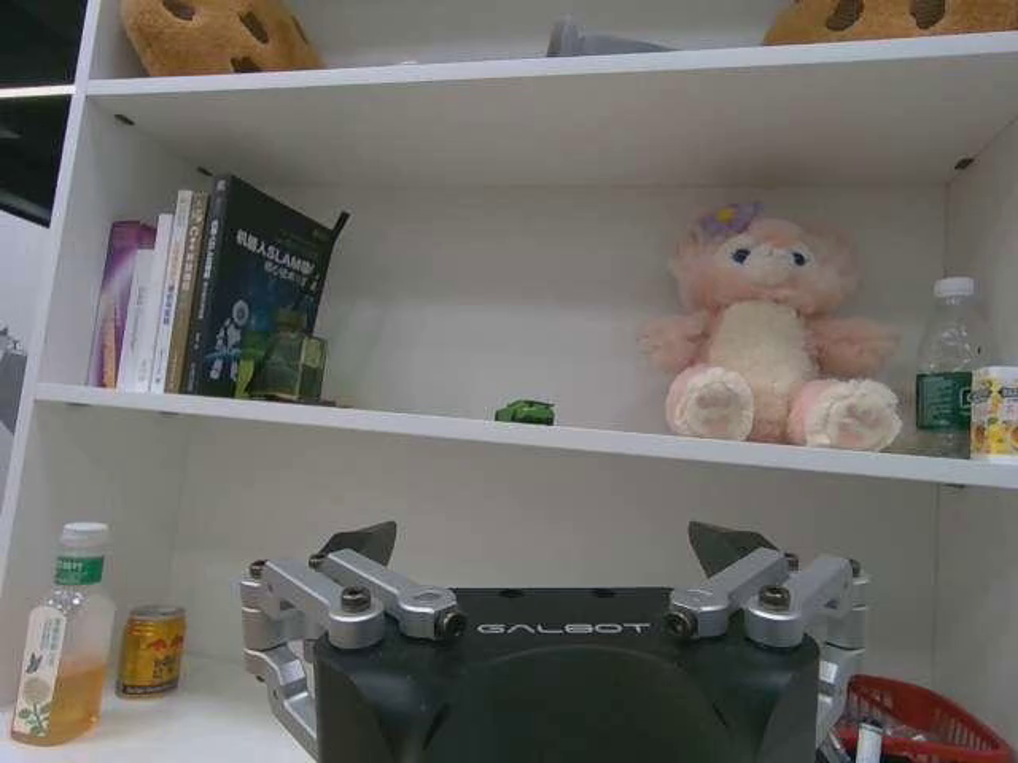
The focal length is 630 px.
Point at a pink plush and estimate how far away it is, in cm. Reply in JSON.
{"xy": [757, 353], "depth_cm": 60.2}
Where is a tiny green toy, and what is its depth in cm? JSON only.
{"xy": [525, 412], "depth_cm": 57.3}
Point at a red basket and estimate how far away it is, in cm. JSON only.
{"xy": [888, 700], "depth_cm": 65.6}
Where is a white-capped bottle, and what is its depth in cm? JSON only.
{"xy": [66, 660], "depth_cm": 60.4}
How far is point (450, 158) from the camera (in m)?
0.768
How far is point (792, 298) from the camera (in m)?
0.627
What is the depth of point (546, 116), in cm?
65.0
